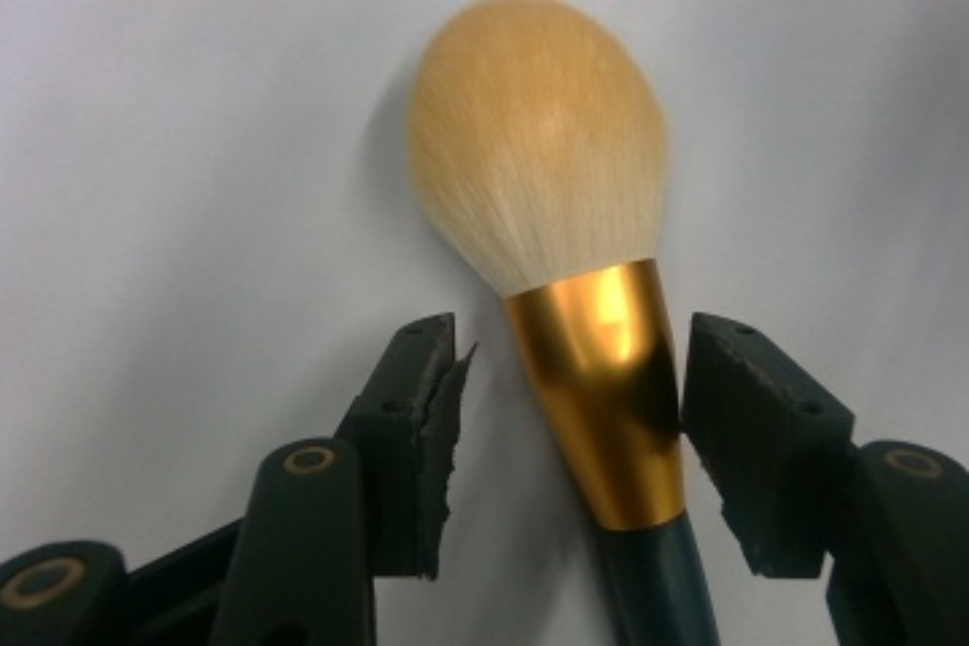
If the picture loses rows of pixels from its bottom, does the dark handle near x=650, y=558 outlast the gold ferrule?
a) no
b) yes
a
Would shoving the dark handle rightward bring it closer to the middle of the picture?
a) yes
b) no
b
